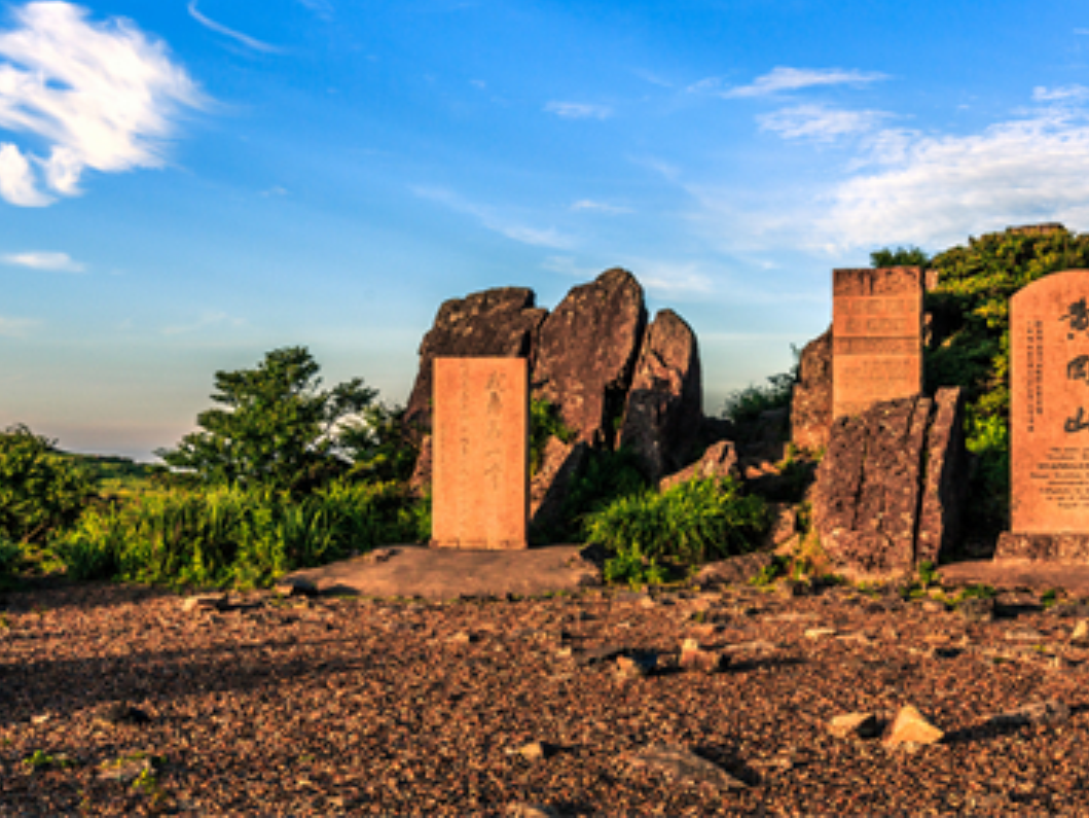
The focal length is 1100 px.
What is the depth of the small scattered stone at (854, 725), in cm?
476.6
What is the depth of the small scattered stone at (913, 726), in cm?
465.2
